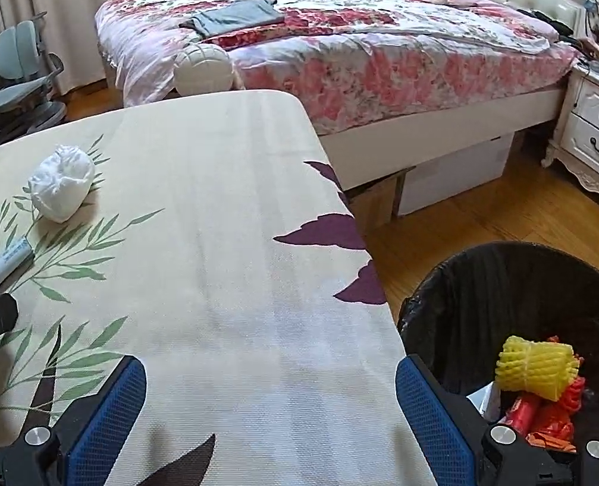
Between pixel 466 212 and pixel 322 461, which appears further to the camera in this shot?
pixel 466 212

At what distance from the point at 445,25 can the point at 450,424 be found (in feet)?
3.495

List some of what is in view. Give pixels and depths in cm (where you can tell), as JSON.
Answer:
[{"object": "yellow foam net", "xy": [536, 364]}, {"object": "bed", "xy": [360, 36], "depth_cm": 66.8}]

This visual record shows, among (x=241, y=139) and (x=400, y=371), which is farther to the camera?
(x=241, y=139)

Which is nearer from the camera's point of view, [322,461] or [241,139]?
[322,461]

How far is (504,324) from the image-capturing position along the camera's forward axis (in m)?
0.292

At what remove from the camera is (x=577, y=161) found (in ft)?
4.355

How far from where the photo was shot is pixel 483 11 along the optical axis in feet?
3.990

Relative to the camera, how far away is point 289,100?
332 mm

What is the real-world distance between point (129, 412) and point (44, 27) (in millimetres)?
2846

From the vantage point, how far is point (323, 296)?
0.540 ft

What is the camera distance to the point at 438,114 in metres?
0.898

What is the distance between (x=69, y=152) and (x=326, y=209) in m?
0.159

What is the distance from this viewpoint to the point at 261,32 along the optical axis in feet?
1.910

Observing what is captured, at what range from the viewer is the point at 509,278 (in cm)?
28.8

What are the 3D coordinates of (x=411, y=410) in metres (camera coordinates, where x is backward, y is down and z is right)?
(-0.103, 0.052, 0.036)

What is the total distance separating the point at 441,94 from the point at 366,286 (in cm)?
86.5

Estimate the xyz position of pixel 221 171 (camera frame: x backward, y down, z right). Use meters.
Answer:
(-0.236, -0.048, -0.051)
